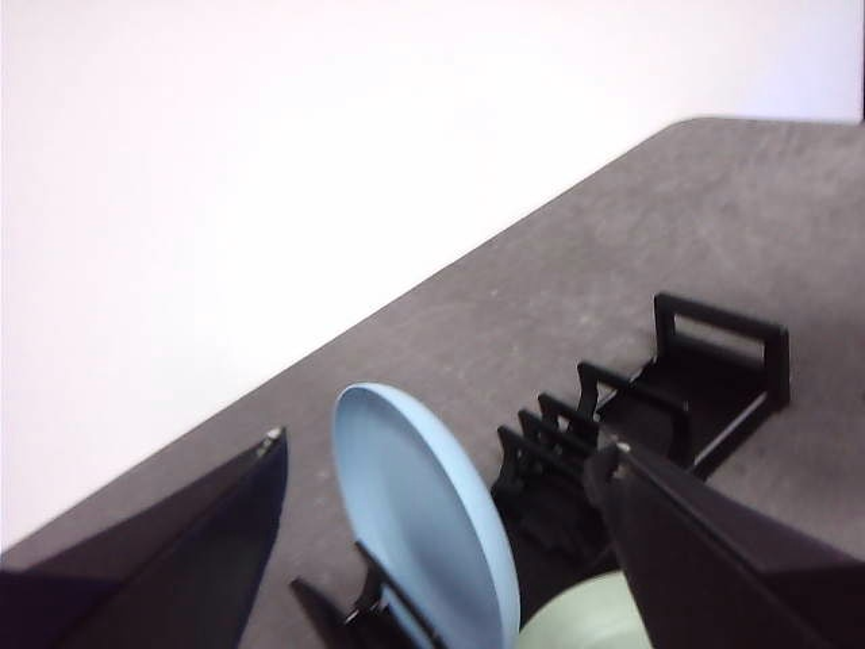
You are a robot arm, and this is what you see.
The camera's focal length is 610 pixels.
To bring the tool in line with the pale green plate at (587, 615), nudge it right.
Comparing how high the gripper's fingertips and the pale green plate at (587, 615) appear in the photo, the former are higher.
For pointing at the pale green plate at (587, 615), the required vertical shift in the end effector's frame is down.
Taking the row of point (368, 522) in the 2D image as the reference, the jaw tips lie above it.
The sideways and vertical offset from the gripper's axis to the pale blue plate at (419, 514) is 1.6 cm to the left and 20.1 cm down.
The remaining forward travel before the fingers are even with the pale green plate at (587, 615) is 20.1 cm.
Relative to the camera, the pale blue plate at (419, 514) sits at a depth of 42.7 cm.
